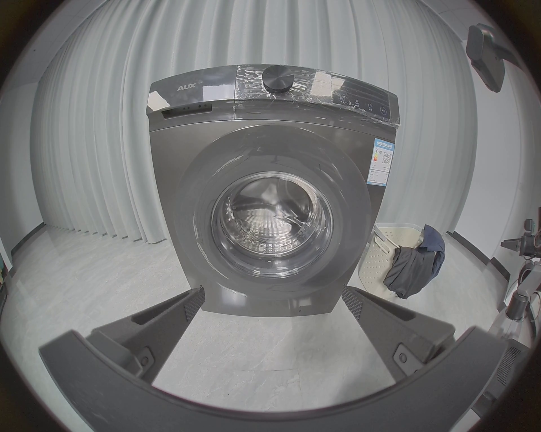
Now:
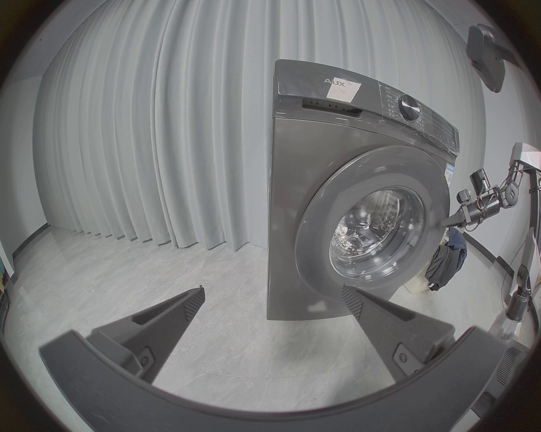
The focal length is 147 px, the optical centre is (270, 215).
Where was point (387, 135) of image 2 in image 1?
[249, 118]
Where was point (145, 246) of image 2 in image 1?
[123, 242]
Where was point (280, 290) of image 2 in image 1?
[197, 280]
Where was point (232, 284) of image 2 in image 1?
[184, 276]
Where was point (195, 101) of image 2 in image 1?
hidden
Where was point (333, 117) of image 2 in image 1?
[187, 118]
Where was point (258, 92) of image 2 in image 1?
hidden
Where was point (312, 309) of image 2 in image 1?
[238, 304]
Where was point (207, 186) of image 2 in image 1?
hidden
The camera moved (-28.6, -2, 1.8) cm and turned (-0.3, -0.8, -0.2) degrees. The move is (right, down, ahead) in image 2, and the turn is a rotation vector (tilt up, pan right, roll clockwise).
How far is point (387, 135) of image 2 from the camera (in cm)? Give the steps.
Same point in image 1: (249, 118)
Lens distortion: too large to triangulate
Estimated depth ≈ 23.4 cm
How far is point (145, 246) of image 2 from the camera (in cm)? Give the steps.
Same point in image 1: (123, 242)
Lens distortion: too large to triangulate
Estimated depth ≈ 93.9 cm
